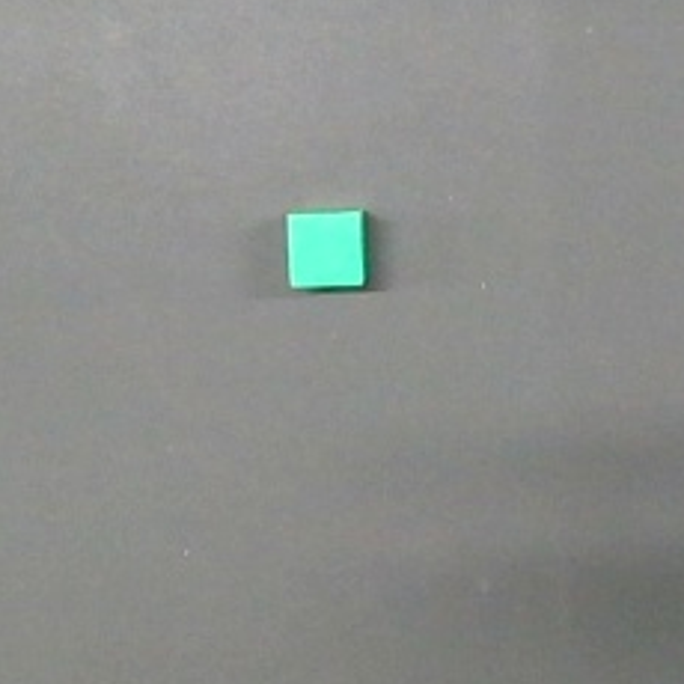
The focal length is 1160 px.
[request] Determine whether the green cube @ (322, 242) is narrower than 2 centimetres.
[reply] No.
